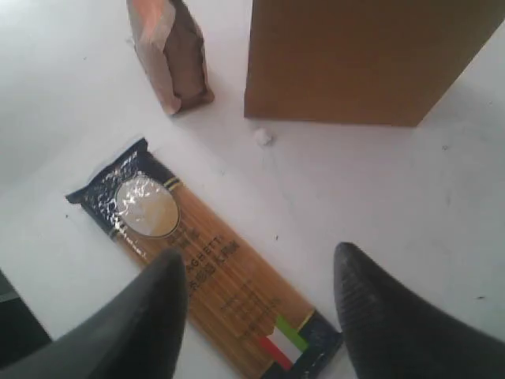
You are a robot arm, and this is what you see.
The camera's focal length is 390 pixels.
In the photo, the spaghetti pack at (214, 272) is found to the left of the gripper.
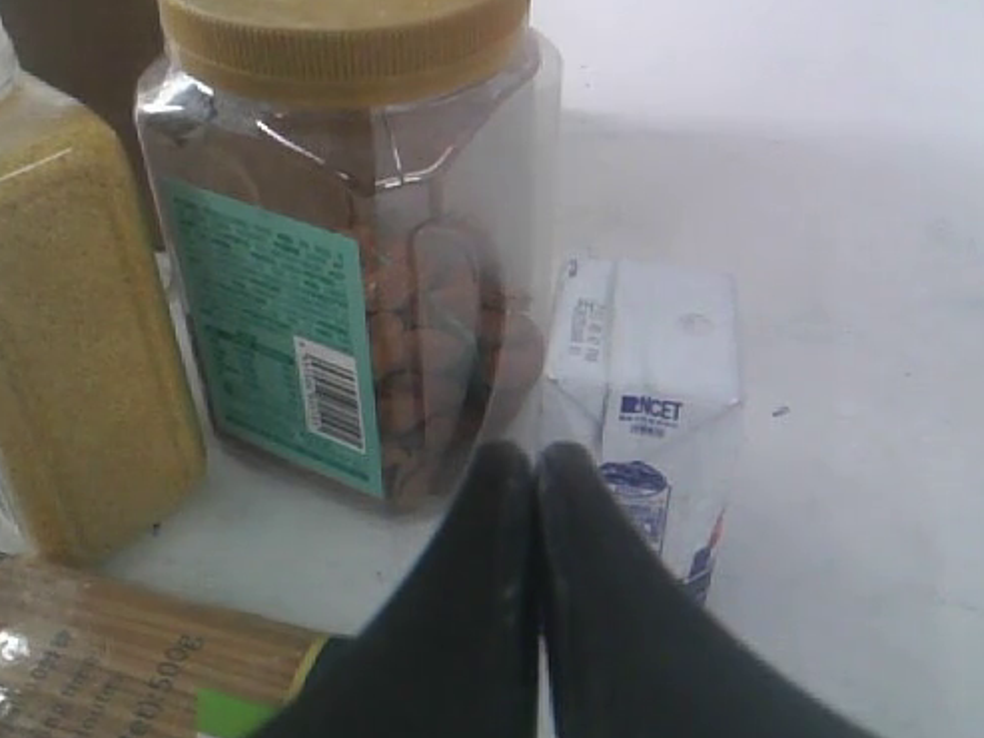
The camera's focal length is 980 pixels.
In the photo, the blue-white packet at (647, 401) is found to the right of the gripper.
